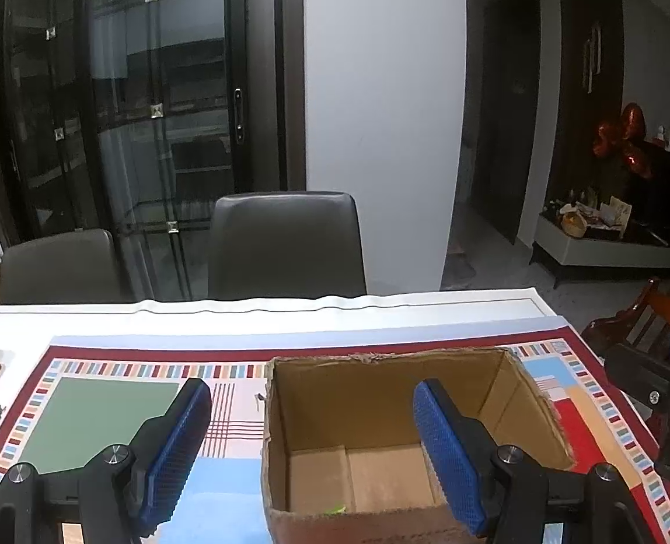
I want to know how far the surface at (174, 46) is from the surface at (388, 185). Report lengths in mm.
roughly 991 millimetres
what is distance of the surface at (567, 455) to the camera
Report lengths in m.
Estimated at 0.206 metres.
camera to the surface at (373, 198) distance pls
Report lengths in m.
About 1.343 metres.
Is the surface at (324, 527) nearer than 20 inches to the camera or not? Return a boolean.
true
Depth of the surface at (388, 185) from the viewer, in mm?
Depth: 1322 millimetres.
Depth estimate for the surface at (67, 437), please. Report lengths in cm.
Its depth is about 34.1 centimetres.
